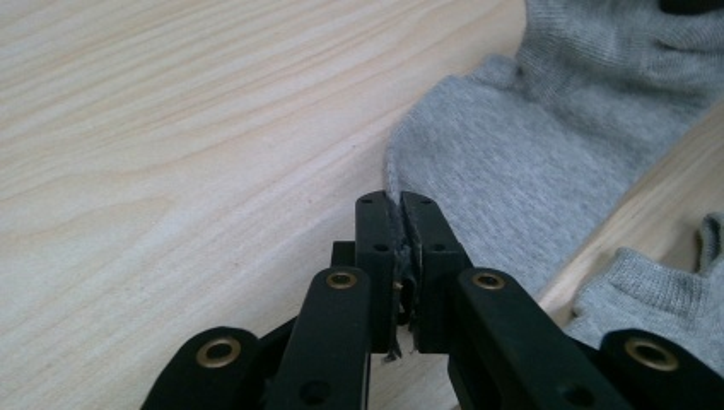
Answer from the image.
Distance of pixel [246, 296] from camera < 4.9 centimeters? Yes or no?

No

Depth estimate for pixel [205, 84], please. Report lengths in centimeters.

Around 14.9 centimeters.

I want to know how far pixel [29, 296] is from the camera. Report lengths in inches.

It's roughly 4.3 inches from the lens.

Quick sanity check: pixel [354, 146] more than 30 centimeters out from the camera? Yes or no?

No

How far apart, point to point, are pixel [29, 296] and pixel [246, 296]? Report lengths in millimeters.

Roughly 62 millimeters in a straight line.

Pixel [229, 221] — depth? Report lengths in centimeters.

The camera is 12.4 centimeters from pixel [229, 221].

